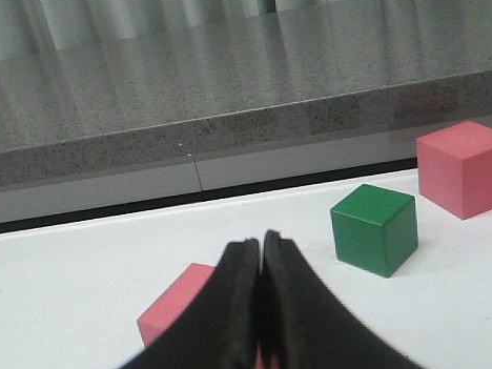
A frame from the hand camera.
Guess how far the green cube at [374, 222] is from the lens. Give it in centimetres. Its depth is about 38.7 centimetres.
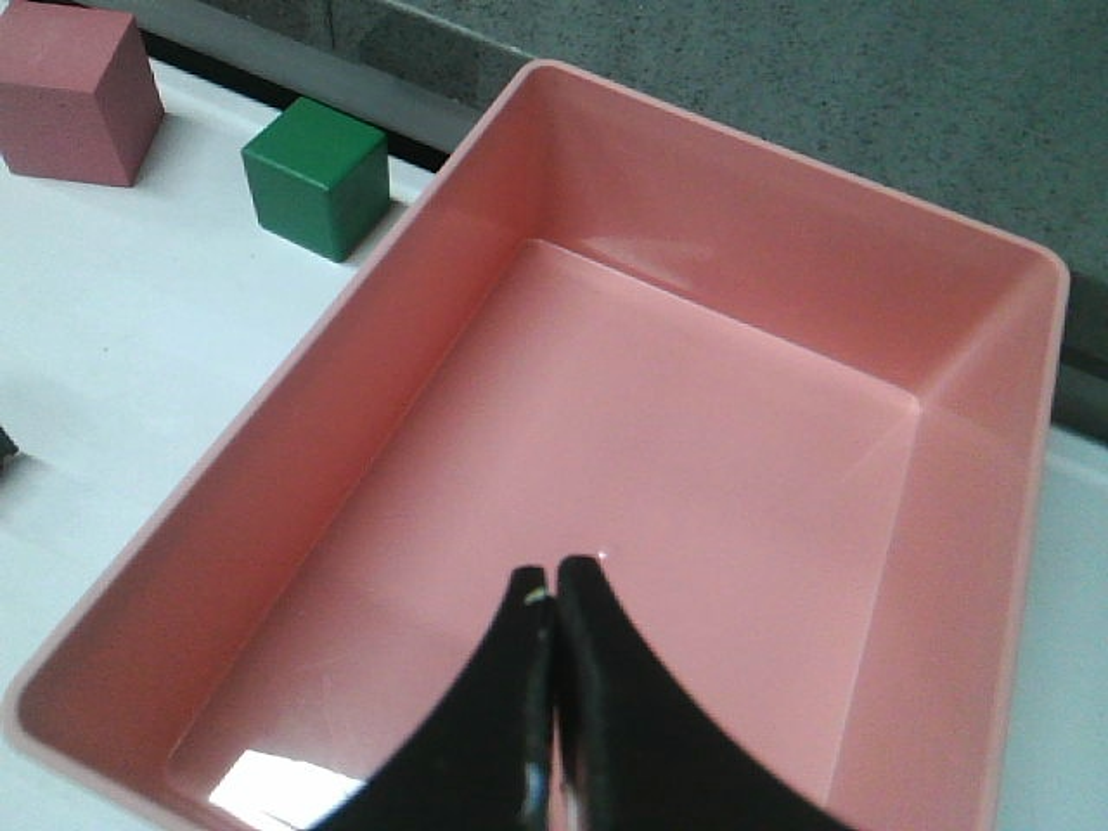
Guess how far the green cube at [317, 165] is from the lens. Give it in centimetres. Its depth is about 39.9 centimetres.
